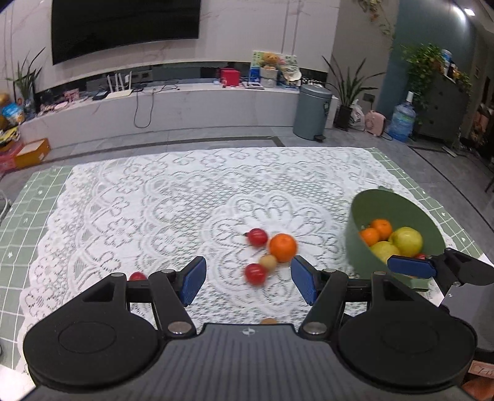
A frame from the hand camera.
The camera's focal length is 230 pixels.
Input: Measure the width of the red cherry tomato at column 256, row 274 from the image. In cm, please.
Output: approximately 3.0 cm
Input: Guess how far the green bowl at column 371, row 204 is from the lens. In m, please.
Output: approximately 0.384 m
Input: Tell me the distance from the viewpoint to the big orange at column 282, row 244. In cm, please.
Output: approximately 32.9 cm
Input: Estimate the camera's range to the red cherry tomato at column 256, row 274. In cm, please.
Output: approximately 29.9 cm
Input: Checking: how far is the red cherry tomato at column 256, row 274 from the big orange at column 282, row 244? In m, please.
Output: approximately 0.060 m
